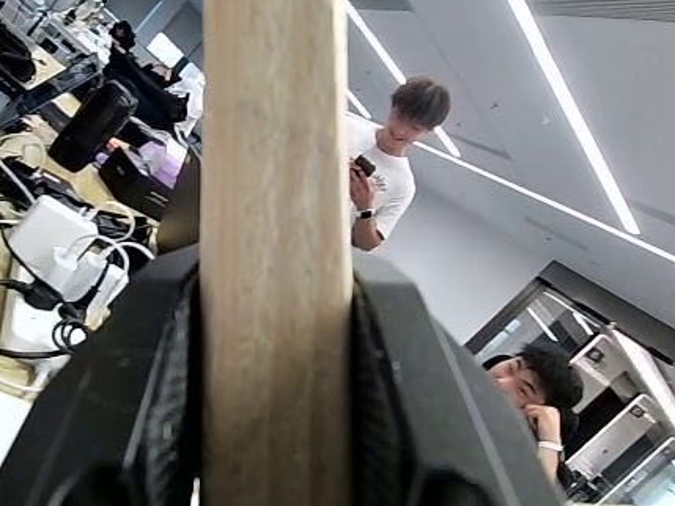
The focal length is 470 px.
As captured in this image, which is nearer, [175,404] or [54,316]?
[175,404]

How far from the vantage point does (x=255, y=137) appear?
74mm

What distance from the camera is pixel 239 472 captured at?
0.069m

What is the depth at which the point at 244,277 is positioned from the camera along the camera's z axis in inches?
2.78

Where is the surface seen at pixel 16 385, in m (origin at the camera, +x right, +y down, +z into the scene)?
(-0.300, 0.125, 0.414)

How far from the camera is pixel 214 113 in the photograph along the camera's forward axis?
0.075 m

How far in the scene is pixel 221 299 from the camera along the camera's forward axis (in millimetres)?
70

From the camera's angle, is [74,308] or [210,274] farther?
[74,308]

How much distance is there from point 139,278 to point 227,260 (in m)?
0.016

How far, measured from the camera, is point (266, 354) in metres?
0.070

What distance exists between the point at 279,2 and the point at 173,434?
0.224 ft

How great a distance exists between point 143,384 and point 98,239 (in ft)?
1.903

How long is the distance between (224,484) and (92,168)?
1.202 meters

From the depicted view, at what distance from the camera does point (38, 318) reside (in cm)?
47.4

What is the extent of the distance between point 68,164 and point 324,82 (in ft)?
3.374

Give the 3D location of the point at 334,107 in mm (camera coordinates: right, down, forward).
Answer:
(-1, -24, 78)

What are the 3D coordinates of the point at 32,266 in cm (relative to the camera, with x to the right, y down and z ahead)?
(-33.4, 1.5, 48.5)

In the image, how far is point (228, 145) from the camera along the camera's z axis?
0.074m

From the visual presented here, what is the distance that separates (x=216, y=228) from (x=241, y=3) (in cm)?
3.7

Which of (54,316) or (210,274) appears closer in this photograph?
(210,274)

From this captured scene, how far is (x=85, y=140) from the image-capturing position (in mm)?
923
